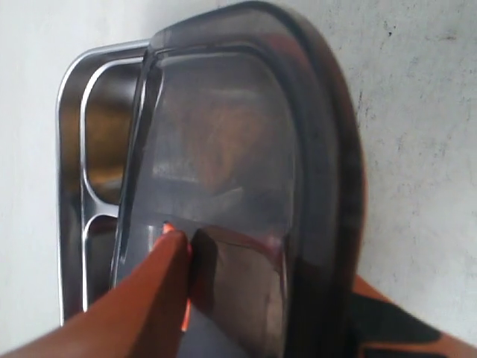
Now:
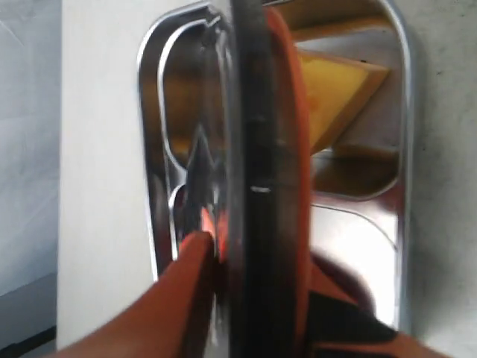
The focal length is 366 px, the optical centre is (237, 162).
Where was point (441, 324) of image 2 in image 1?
out of view
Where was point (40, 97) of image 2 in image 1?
out of view
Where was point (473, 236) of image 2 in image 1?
hidden
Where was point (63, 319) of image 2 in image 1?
out of view
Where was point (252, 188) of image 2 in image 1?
moved
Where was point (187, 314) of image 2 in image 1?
on the gripper
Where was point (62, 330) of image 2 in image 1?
out of view
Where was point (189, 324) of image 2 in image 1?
on the gripper
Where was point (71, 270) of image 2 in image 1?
out of view
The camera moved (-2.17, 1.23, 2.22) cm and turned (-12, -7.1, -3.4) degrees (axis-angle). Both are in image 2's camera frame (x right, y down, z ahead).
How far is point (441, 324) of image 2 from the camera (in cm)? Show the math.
In image 1: out of view, so can't triangulate
Estimated depth ~ 17.9 cm
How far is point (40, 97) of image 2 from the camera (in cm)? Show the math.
In image 1: out of view, so can't triangulate
Estimated depth ~ 46.1 cm
